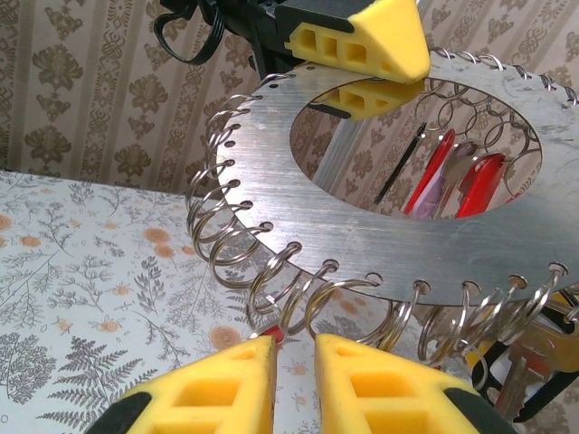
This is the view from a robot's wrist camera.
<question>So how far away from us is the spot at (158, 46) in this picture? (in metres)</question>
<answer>0.614 metres</answer>
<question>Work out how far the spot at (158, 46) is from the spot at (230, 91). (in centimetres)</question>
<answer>15.5 centimetres</answer>
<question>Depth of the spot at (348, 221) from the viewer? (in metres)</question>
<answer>0.100 metres</answer>
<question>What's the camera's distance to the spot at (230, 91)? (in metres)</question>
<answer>0.715 metres</answer>
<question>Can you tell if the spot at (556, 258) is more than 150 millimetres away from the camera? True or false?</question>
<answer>false</answer>
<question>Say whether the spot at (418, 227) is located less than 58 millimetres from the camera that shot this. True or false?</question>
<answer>false</answer>
